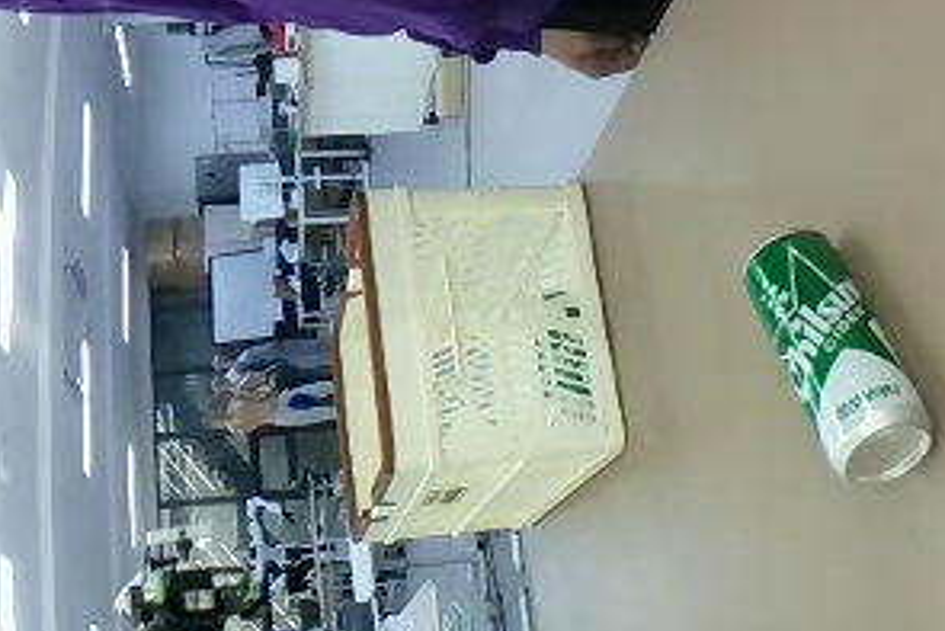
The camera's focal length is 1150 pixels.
Determine the distance from the can @ (x=837, y=360) to the basket @ (x=482, y=363).
46.0 centimetres
Planning a pinch grasp on the can: how wide is it?
5.1 centimetres
Let me know the length of the can.
13.7 centimetres
Does the basket or the can sit farther from the camera?
the basket
